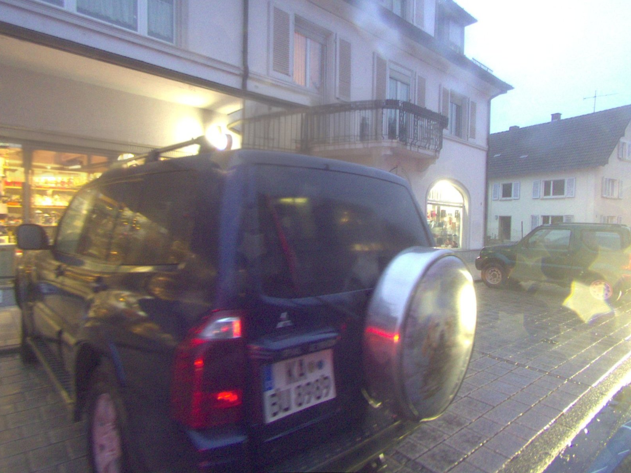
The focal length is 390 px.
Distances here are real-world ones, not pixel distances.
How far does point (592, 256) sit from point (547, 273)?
3.14ft

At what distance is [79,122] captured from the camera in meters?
6.51

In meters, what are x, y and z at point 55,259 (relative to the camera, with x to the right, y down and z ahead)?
(-2.20, 0.19, 3.35)

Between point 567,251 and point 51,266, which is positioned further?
point 567,251

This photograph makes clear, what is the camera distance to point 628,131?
26748mm

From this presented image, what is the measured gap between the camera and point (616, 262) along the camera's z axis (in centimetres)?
810

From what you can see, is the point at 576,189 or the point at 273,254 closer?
the point at 273,254

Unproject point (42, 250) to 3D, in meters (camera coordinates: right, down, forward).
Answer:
(-2.32, 0.11, 3.36)

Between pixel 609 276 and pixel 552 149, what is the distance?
24630 mm

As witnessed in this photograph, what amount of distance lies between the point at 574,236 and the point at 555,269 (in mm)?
830

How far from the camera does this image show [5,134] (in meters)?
5.89

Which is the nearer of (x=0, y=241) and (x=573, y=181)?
(x=0, y=241)

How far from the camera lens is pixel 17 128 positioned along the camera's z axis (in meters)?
6.00

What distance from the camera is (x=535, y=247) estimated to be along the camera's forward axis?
9235mm

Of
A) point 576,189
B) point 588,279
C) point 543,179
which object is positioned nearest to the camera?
point 588,279

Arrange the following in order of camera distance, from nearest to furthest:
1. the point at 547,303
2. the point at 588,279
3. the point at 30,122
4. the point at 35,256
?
the point at 35,256, the point at 30,122, the point at 547,303, the point at 588,279

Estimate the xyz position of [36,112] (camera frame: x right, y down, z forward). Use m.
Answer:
(-4.35, -1.86, 6.14)

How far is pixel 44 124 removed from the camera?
619 cm

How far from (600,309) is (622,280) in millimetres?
1103

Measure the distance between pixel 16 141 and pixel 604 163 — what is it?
100 feet

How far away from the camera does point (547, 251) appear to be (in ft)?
29.5

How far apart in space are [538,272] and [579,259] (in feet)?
2.94

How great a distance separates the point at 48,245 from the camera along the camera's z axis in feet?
11.3
